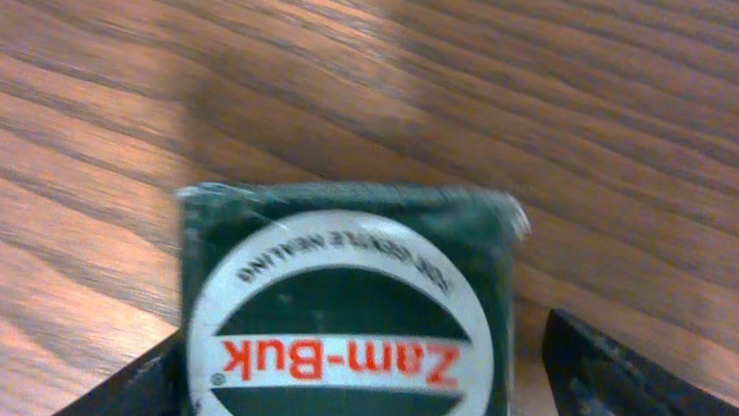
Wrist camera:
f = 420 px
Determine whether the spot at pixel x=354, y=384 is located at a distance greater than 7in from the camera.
no
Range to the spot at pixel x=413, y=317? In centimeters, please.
Close to 7.3cm.
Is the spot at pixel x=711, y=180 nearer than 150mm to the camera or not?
yes
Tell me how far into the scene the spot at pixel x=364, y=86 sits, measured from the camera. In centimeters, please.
9.9cm.
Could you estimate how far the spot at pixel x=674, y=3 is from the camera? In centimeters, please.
9.6cm.
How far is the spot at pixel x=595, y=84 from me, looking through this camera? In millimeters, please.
Roughly 97mm.
